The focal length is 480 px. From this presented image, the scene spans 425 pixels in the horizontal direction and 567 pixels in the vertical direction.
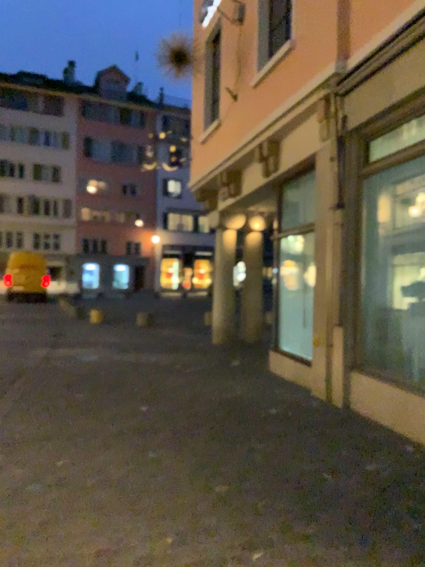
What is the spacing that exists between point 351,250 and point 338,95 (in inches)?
63.9

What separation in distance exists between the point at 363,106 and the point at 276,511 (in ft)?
12.0

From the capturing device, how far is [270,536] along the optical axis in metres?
2.46

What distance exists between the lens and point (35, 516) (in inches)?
107

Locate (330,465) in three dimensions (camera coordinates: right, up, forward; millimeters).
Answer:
(835, -1326, 3383)

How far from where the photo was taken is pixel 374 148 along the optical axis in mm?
4734

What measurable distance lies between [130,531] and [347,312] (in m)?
3.18

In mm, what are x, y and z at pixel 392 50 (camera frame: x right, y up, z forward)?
(1526, 1915, 4055)

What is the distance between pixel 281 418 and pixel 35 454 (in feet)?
7.23

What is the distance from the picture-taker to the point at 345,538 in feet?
8.00

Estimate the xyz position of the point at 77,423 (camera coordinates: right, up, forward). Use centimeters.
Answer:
(-124, -135, 445)

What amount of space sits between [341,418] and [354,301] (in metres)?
1.18

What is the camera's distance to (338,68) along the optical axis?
4.86 meters

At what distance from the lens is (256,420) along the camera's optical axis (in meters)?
4.51

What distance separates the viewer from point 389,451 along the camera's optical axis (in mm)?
3633

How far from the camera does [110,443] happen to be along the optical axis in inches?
153

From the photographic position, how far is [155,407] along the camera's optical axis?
4996 millimetres

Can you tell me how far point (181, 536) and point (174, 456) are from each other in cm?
114
